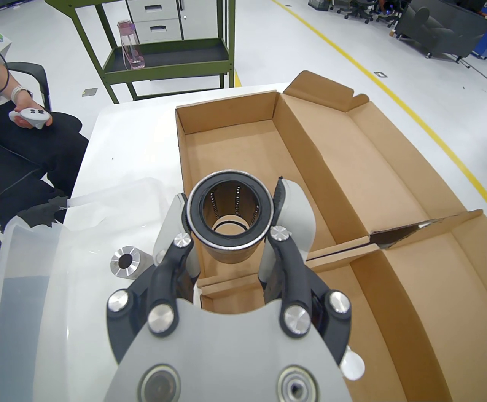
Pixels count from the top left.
i need the depth for the black-rimmed metal sleeve
Report lengths in centimetres.
9.7 centimeters
How wide must the gripper open to fit around the black-rimmed metal sleeve? Report lengths in centimetres.
5.2 centimeters
